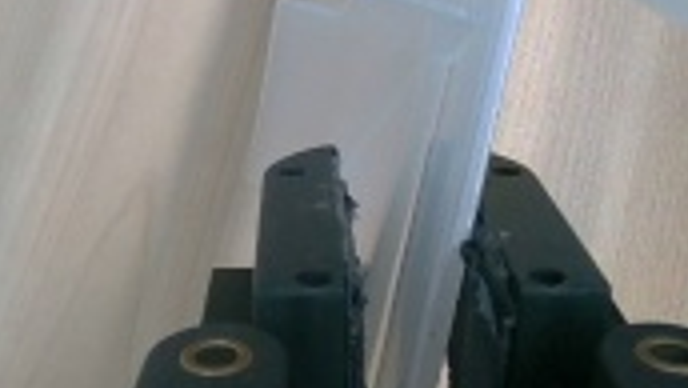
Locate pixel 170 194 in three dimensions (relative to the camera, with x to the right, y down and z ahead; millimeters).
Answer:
(-36, 0, 181)

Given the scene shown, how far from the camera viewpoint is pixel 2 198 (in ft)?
0.57

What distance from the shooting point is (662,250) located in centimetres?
19.5

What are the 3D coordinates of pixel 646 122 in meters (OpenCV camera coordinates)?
(0.069, -0.016, 0.201)

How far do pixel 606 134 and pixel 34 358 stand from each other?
0.435 ft

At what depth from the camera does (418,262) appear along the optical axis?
0.09m

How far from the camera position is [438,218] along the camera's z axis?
93 mm

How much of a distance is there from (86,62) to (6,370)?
65 mm

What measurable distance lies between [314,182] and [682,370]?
1.84 inches

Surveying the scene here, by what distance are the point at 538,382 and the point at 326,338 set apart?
21mm

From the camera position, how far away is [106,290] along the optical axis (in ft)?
0.57

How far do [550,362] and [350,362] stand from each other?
1.9 centimetres

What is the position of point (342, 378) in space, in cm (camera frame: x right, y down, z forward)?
(0.0, 1.8, 8.2)

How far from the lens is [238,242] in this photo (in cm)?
18.0

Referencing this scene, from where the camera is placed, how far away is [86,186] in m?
0.18

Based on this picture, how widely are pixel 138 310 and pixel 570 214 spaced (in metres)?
0.10

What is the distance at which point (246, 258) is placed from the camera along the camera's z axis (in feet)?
0.59

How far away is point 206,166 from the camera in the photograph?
183mm
